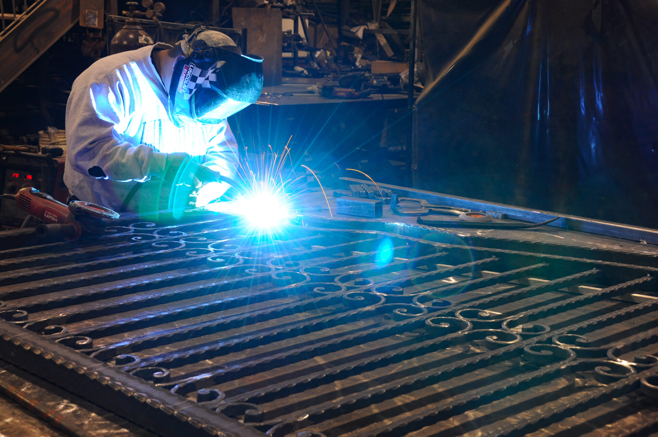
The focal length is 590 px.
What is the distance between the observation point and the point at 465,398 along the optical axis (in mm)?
1198

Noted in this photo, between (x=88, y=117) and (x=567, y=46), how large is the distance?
4.13m

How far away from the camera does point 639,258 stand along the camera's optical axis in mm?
2191

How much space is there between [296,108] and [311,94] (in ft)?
4.28

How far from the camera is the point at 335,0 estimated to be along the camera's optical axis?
51.2ft

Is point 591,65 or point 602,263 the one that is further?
point 591,65

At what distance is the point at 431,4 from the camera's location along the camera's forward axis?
234 inches

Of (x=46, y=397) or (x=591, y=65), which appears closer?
(x=46, y=397)

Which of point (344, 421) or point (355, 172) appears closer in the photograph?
point (344, 421)

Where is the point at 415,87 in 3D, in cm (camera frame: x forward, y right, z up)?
(984, 144, 217)

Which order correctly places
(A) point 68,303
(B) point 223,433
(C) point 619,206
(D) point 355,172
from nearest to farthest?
(B) point 223,433 < (A) point 68,303 < (C) point 619,206 < (D) point 355,172

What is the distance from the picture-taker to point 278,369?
1370 mm

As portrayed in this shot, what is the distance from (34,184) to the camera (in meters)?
5.07

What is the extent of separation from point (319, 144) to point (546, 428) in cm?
728

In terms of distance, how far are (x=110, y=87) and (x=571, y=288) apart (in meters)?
2.45

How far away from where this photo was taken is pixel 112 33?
7172 mm

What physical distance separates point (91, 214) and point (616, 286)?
1.92m

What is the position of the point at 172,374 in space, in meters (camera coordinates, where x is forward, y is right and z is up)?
(1.35, -0.36, -0.35)

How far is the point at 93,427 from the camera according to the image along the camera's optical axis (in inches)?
44.4

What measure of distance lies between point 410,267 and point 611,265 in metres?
0.71

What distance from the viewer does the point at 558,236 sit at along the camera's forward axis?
2609 mm

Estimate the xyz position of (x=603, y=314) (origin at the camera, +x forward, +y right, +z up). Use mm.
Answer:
(1818, 842, -293)

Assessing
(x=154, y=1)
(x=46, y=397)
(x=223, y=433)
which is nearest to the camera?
(x=223, y=433)
